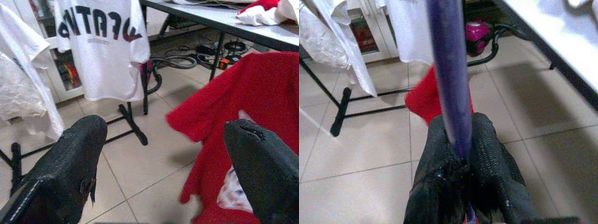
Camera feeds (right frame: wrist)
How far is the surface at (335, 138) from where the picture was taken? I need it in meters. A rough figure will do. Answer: 1.00 meters
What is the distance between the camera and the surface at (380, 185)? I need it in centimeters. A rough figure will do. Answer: 83 centimeters
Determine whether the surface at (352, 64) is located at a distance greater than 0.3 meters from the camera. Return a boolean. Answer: true
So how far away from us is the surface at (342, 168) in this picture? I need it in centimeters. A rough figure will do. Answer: 89 centimeters
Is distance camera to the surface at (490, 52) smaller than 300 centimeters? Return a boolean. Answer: true
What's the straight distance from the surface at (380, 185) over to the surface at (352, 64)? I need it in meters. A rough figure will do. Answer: 0.53 meters
